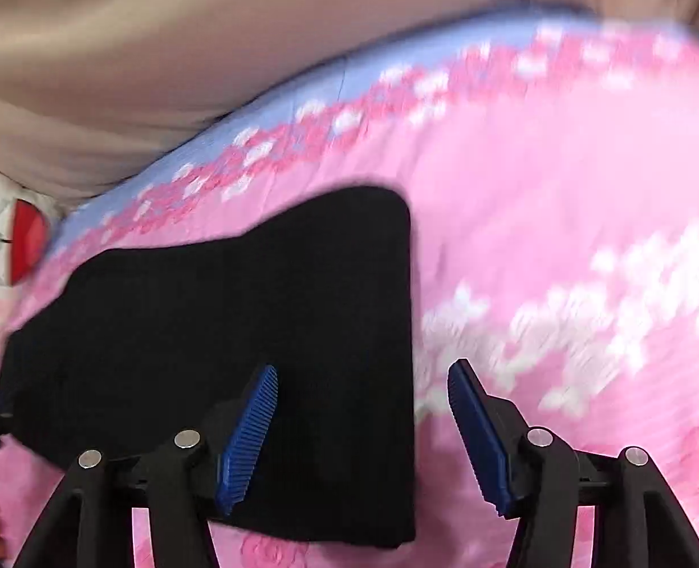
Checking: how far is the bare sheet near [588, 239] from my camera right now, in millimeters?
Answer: The camera sees the bare sheet near [588, 239] at a depth of 159 mm.
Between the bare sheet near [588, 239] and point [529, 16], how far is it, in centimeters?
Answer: The actual distance between point [529, 16] and the bare sheet near [588, 239] is close to 35.8 cm.
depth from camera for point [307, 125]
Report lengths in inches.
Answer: From the viewpoint of this photo, point [307, 125] is 13.7 in away.
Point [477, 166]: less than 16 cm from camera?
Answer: no
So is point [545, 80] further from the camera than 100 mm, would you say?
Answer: yes
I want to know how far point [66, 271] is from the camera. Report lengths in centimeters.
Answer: From the lens, point [66, 271] is about 44.9 cm away.
